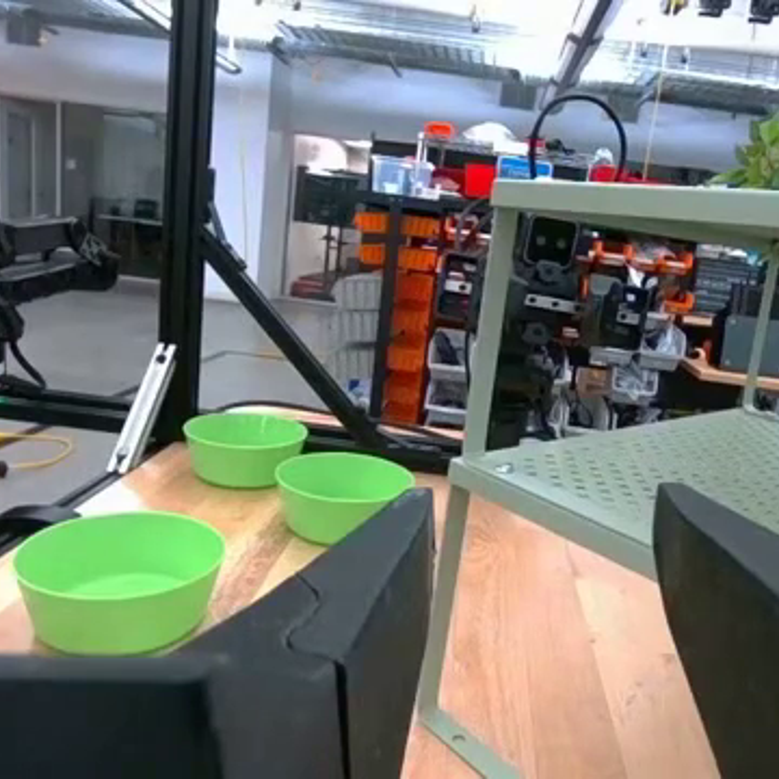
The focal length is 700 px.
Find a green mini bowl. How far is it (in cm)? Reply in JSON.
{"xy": [243, 457], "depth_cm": 67.3}
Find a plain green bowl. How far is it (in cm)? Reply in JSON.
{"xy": [113, 570], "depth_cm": 48.1}
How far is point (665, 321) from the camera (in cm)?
271.5
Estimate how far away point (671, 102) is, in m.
4.91
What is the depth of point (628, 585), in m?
0.59
